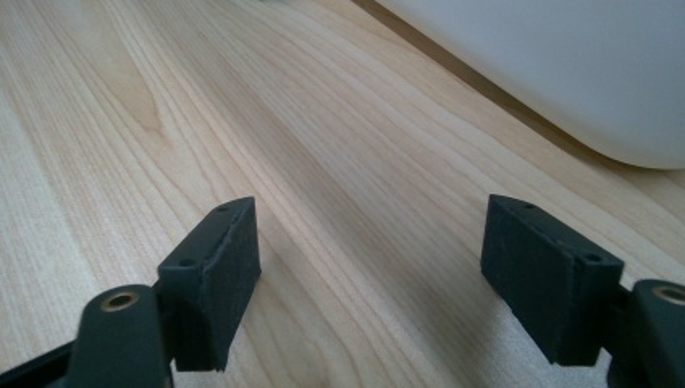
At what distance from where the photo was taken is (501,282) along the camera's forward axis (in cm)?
8.4

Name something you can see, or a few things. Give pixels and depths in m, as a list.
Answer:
- bin wall (567, 73): 0.107 m

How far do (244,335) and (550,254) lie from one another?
0.077 metres

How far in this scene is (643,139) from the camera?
102 millimetres

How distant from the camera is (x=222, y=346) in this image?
6.6cm

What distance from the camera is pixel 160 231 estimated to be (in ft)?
0.363

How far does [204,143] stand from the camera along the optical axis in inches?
5.06

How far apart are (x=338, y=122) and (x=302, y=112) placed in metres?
0.015

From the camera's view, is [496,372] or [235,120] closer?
[496,372]

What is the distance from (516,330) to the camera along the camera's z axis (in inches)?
3.77

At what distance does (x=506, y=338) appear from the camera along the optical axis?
0.095 m

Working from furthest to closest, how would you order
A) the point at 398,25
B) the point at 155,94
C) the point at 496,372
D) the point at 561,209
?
the point at 398,25, the point at 155,94, the point at 561,209, the point at 496,372

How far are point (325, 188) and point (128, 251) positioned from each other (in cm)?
6.4

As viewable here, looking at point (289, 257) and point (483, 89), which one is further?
point (483, 89)

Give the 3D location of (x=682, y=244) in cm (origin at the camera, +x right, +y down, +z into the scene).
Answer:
(10.5, 1.6, 10.8)

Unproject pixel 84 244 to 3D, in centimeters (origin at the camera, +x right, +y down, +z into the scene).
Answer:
(-8.0, 1.6, 10.8)

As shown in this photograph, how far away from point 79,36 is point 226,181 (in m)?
0.114

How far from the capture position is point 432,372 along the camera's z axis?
9.1cm
